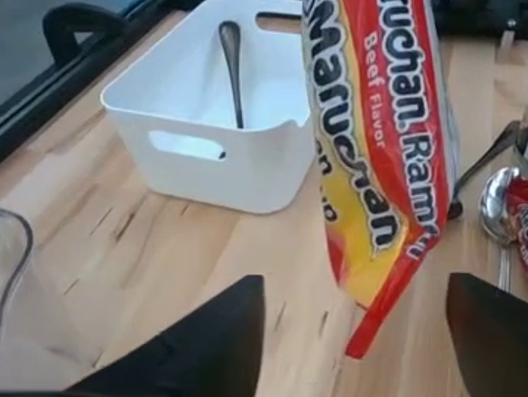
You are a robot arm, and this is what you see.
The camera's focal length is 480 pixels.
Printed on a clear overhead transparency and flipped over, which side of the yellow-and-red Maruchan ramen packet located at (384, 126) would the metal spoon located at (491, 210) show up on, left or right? left
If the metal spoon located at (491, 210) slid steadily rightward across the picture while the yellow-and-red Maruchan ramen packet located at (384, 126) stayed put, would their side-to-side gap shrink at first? no
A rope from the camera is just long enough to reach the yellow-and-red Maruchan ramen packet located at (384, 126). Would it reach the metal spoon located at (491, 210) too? no
